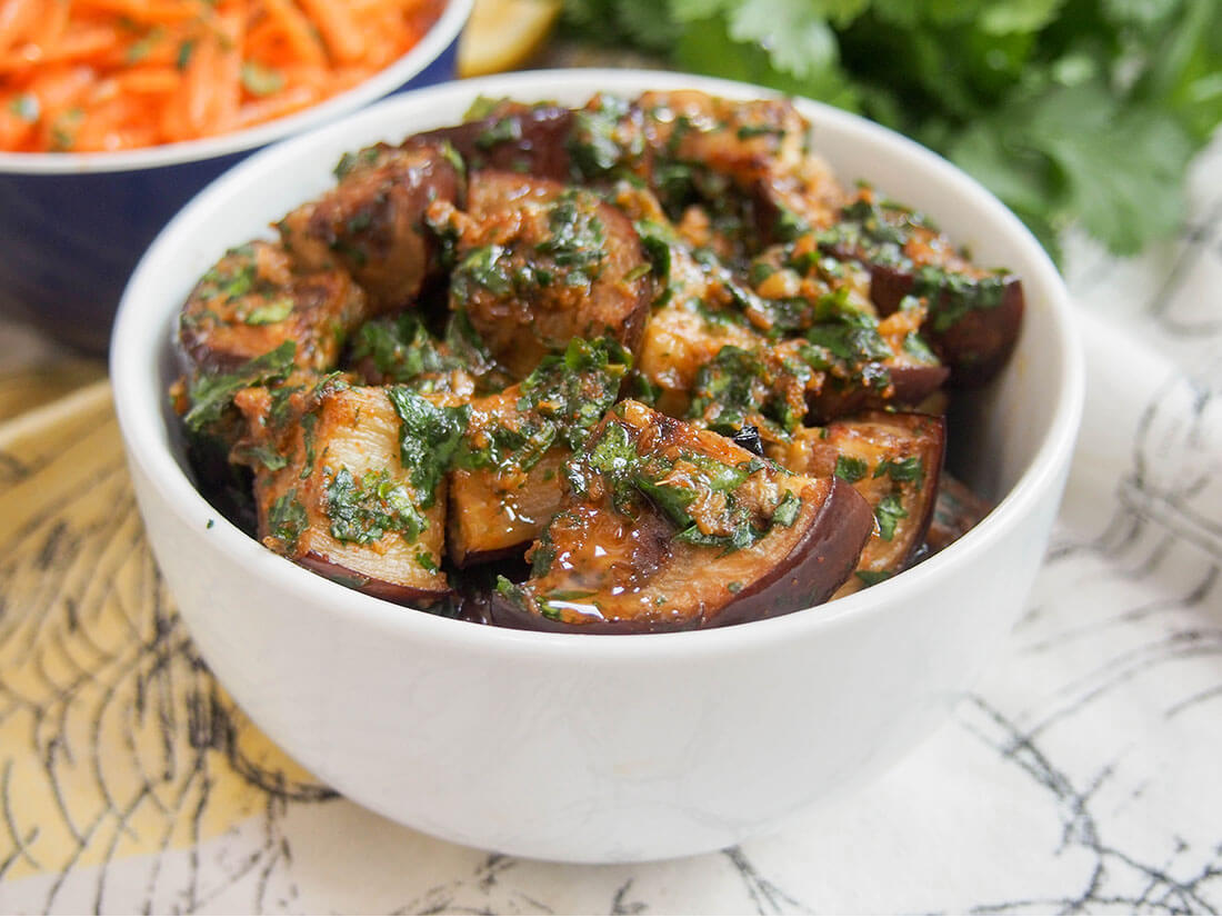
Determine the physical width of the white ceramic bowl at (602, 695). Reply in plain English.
Roughly 118 millimeters.
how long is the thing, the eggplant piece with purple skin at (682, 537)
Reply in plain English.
That's around 49 millimeters.
